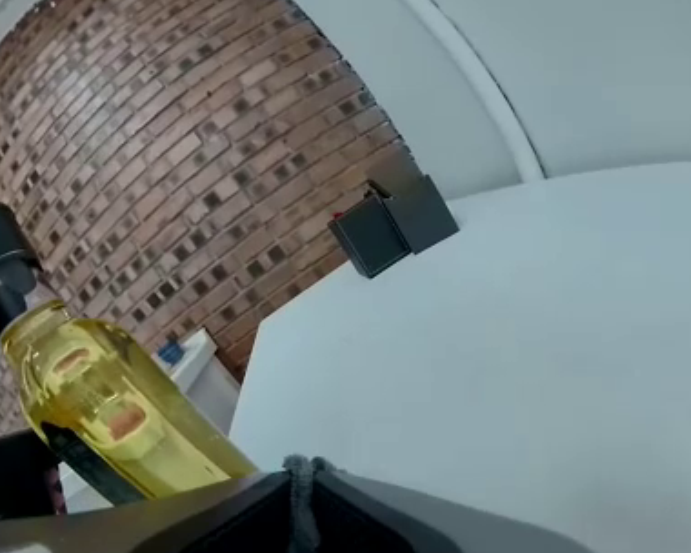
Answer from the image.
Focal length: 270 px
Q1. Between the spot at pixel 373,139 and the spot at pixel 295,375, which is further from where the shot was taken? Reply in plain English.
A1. The spot at pixel 373,139, by depth.

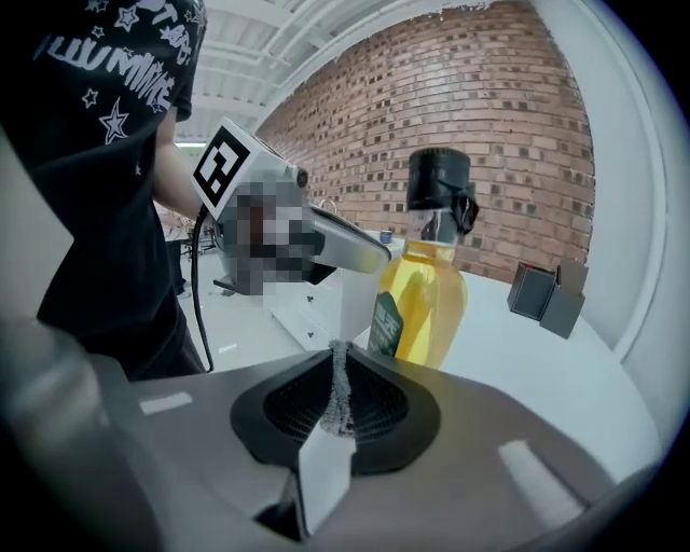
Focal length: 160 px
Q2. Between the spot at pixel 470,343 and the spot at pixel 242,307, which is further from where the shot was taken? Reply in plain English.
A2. The spot at pixel 242,307, by depth.

